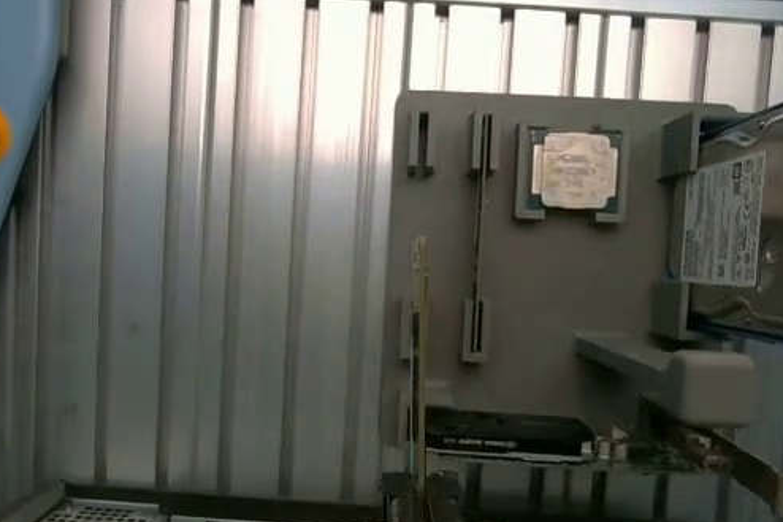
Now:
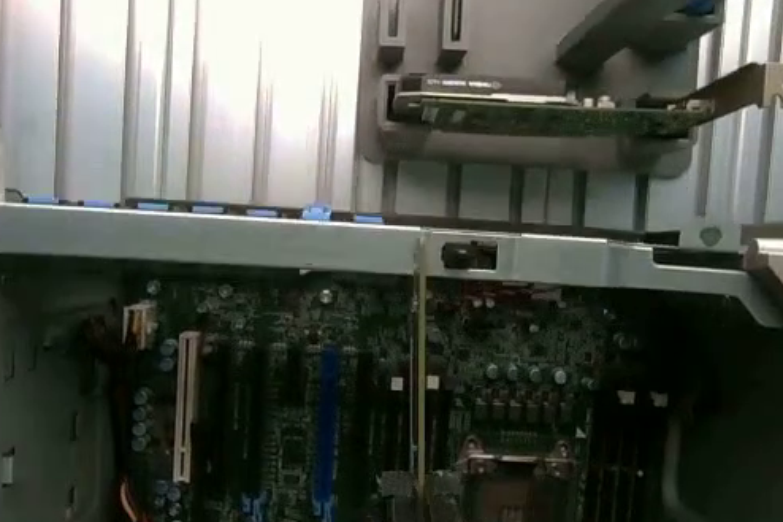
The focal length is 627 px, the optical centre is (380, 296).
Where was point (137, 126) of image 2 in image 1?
[168, 413]
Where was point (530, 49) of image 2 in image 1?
[550, 343]
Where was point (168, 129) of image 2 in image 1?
[198, 416]
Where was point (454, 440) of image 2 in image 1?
out of view
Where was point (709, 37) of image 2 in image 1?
hidden
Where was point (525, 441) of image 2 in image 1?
out of view
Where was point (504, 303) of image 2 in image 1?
out of view
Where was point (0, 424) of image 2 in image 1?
out of view
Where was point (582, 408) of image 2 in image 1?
out of view
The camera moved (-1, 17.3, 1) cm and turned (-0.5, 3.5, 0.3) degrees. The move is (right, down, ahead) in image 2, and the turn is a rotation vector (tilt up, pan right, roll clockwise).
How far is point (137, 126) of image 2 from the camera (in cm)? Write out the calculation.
In image 1: (168, 413)
Lens distortion: small
Corrected for the turn = (168, 413) rotated by (0.5, -3.5, -0.3) degrees = (125, 411)
Shift in y = 411 - 126 = 285 px
Pixels from centre = 411 - 296 = 115 px
Depth = (focal length × move down - pixels from centre × move ahead) / shift = (627 × 17.3 - 115 × 1) / 285 = (10847.1 - 115) / 285 = 10732.1 / 285 = 37.7 cm
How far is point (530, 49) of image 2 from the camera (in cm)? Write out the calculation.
In image 1: (550, 343)
Lens distortion: small
Corrected for the turn = (550, 343) rotated by (0.5, -3.5, -0.3) degrees = (510, 336)
Shift in y = 336 - 49 = 287 px
Pixels from centre = 336 - 296 = 40 px
Depth = (focal length × move down - pixels from centre × move ahead) / shift = (627 × 17.3 - 40 × 1) / 287 = (10847.1 - 40) / 287 = 10807.1 / 287 = 37.7 cm
